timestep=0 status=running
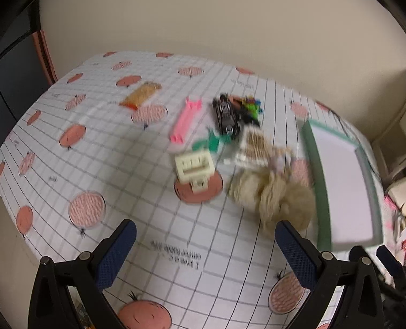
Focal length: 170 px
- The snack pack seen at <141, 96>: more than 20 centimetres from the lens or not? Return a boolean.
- true
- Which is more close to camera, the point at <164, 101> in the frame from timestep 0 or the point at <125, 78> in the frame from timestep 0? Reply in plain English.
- The point at <164, 101> in the frame from timestep 0, I think.
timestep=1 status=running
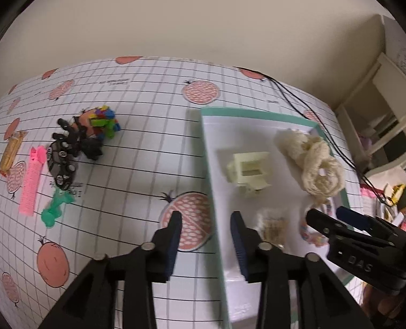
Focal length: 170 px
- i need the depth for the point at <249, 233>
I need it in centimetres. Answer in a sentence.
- It's 8.9 centimetres away.
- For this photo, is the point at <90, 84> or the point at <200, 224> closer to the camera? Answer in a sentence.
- Pretty sure it's the point at <200, 224>.
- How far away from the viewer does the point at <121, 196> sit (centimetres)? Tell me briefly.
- 17.1 centimetres from the camera.
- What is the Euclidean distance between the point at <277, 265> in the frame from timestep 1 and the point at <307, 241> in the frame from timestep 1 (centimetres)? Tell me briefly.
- Looks like 16.5 centimetres.
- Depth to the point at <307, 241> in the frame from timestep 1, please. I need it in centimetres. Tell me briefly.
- Looks like 17.2 centimetres.
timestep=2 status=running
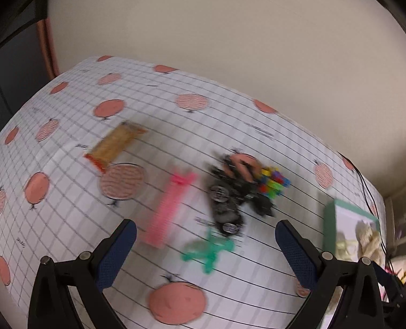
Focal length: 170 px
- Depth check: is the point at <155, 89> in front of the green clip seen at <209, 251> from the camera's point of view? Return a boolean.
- false
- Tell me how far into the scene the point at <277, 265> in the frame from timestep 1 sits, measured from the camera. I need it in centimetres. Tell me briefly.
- Around 6.0 centimetres.
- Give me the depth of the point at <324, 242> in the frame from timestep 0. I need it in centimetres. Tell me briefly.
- Maybe 17.9 centimetres.
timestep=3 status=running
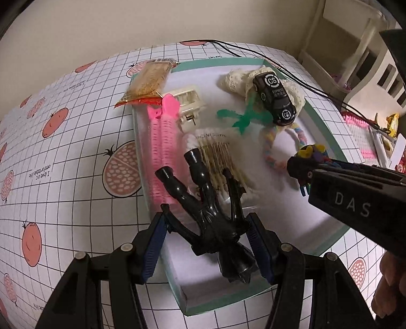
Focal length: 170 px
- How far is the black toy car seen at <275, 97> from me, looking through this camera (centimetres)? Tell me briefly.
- Somewhere near 16.4 centimetres.
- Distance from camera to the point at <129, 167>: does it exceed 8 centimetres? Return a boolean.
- true
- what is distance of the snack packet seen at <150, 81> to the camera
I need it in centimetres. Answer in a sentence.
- The snack packet seen at <150, 81> sits about 15.3 centimetres away.
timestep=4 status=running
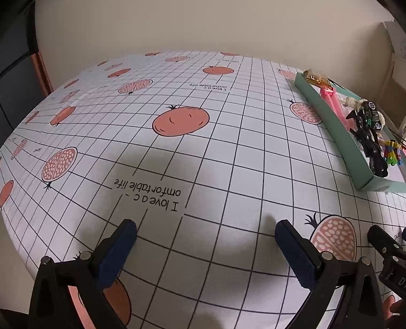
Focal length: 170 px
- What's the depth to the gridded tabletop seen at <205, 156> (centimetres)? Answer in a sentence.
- It's 15.7 centimetres away.
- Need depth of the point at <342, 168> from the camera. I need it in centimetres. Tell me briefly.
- Around 14.5 centimetres.
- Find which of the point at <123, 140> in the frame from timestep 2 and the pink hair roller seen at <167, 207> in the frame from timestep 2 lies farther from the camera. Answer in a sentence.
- The point at <123, 140> in the frame from timestep 2 is deeper.
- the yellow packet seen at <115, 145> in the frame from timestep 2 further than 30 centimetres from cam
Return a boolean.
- false
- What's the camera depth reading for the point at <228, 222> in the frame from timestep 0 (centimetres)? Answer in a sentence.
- The camera is 20.7 centimetres from the point at <228, 222> in the frame from timestep 0.
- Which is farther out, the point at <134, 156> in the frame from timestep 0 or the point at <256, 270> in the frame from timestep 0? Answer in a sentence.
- It's the point at <134, 156> in the frame from timestep 0.
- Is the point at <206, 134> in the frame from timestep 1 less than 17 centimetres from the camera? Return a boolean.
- false
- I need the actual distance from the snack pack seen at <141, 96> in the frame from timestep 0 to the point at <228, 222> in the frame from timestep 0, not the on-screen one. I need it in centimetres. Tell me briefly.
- Close to 31.8 centimetres.
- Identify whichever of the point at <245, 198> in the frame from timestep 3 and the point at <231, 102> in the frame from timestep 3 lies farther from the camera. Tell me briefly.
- Farther: the point at <231, 102> in the frame from timestep 3
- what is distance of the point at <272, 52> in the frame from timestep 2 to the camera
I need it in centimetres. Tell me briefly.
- Somewhere near 29.8 centimetres.
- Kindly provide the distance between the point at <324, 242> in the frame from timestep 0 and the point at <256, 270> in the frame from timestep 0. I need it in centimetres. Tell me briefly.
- 12.0 centimetres
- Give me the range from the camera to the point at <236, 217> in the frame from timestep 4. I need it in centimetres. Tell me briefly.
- Approximately 11.7 centimetres.
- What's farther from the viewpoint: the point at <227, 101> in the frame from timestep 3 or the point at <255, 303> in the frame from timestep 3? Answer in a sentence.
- The point at <227, 101> in the frame from timestep 3, it's more distant.
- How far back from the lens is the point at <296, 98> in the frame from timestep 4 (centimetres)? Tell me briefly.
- Somewhere near 25.1 centimetres.
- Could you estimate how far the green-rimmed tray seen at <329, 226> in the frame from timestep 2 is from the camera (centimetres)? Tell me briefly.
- 20.1 centimetres from the camera.
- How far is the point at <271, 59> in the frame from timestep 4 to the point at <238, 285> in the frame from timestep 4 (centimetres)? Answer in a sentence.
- The distance is about 60.5 centimetres.
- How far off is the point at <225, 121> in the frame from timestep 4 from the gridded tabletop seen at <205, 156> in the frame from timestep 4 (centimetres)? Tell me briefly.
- Roughly 6.3 centimetres.
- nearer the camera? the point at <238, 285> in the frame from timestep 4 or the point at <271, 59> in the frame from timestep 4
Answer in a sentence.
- The point at <238, 285> in the frame from timestep 4 is closer to the camera.
